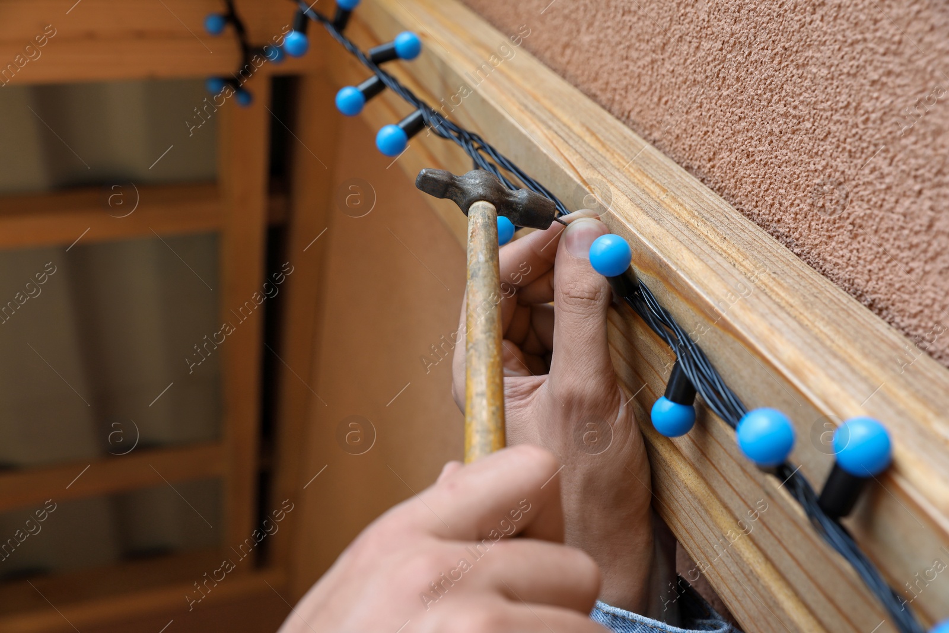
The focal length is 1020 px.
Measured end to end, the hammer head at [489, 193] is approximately 0.098 metres.
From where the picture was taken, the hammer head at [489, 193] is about 0.690 metres away.
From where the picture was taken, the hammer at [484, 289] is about 0.641 metres away.
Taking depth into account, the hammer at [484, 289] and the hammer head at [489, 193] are 0.083 metres apart.
